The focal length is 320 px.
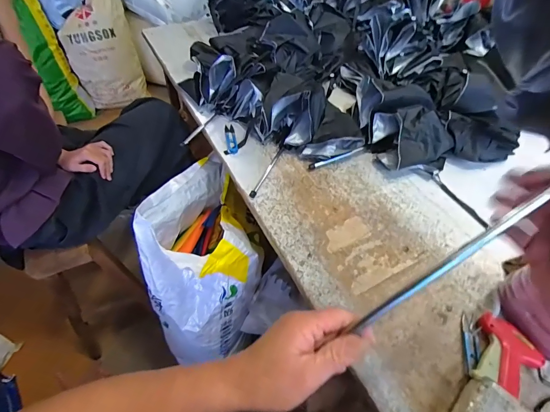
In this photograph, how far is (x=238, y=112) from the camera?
0.892 metres

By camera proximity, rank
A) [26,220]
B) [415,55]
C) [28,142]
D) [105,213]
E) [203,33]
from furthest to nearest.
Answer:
[203,33], [415,55], [105,213], [26,220], [28,142]

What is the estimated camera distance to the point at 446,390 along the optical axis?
1.648 ft

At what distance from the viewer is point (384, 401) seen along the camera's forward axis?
0.493 meters

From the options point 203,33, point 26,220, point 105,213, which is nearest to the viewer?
point 26,220

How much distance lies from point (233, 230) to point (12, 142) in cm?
44.6

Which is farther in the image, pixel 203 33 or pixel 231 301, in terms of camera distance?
pixel 203 33

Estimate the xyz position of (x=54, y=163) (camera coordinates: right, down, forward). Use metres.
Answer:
(-0.481, -0.094, 0.702)

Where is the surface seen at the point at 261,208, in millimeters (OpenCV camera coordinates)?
(-30, 7, 711)

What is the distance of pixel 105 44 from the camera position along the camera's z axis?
81.55 inches

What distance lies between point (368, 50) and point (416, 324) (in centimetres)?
82.3

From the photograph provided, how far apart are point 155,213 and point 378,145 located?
575 millimetres

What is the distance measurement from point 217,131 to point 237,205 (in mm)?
239

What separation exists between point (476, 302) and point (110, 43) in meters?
2.384

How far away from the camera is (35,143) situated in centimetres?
62.7

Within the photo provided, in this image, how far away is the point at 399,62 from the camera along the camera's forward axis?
998mm

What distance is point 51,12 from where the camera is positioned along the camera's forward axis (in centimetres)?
204.9

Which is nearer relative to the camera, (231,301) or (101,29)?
(231,301)

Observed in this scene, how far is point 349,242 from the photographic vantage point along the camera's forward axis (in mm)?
665

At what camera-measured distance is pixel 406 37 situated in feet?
3.155

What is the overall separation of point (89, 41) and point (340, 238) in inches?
85.34

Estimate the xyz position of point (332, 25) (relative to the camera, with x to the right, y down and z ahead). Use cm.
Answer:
(19.2, -60.3, 107.7)

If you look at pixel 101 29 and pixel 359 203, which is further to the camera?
pixel 101 29
